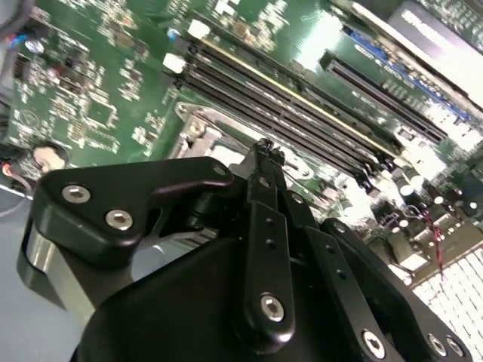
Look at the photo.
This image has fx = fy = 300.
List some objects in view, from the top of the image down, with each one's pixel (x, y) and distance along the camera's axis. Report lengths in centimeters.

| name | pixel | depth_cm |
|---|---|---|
| blue expansion card | [379, 53] | 15.4 |
| black expansion slot | [351, 77] | 16.1 |
| black expansion slot | [229, 99] | 17.7 |
| black expansion slot | [321, 99] | 17.1 |
| green circuit board | [124, 111] | 18.8 |
| black expansion slot | [364, 137] | 17.8 |
| black expansion slot | [330, 138] | 19.0 |
| red wire | [437, 234] | 22.0 |

